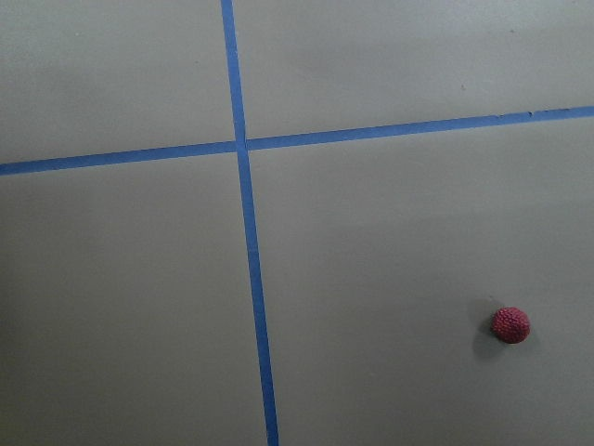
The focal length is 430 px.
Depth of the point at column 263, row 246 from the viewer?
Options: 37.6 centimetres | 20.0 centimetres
37.6 centimetres
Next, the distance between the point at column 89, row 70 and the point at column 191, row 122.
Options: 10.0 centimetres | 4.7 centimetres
10.0 centimetres
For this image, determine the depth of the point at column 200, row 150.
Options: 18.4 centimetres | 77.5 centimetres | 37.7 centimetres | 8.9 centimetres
37.7 centimetres
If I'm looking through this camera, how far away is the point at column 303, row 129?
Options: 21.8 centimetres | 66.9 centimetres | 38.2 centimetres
38.2 centimetres
